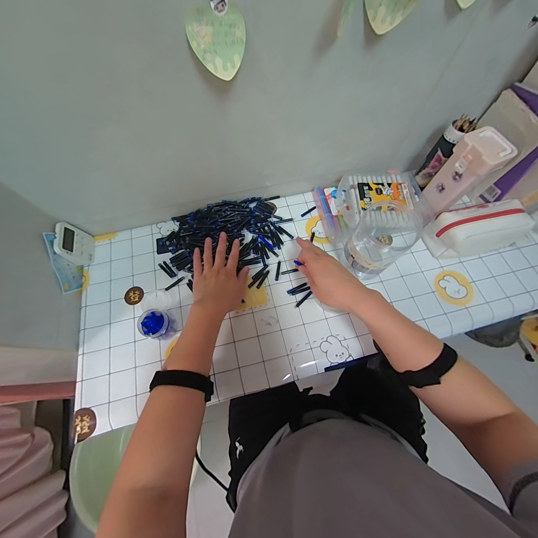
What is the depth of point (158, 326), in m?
0.419
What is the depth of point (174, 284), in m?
0.501
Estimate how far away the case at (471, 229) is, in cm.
51.2
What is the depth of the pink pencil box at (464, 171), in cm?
50.1
